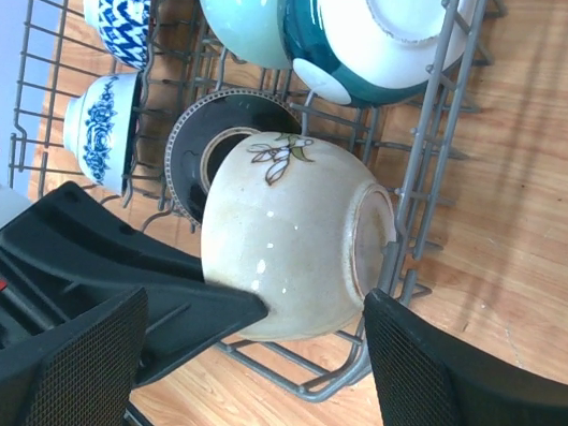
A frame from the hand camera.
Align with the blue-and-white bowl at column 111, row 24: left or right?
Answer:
For the blue-and-white bowl at column 111, row 24, it's left.
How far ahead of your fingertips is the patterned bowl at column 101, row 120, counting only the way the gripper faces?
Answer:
24.2 cm along the approach axis.
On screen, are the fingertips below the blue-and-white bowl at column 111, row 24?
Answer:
Yes.
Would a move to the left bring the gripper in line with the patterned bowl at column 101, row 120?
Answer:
Yes.
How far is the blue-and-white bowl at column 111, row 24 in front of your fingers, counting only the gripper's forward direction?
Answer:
30.5 cm.
